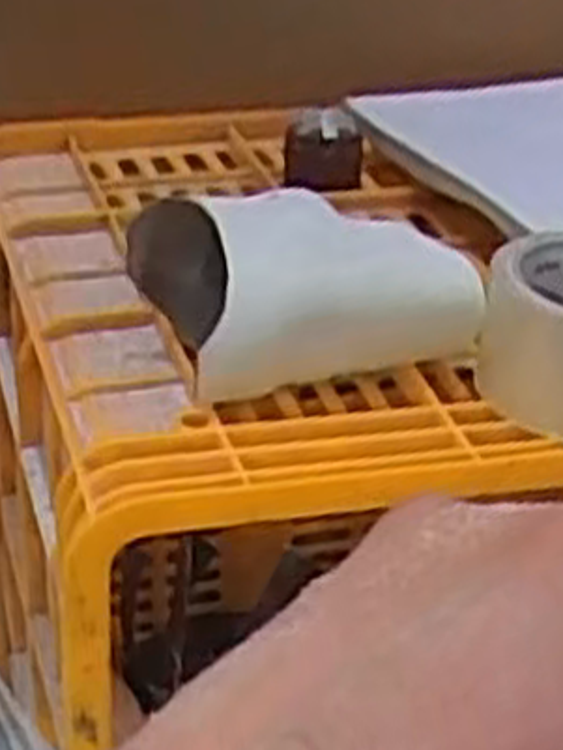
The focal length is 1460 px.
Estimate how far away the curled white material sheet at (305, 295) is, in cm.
63.9
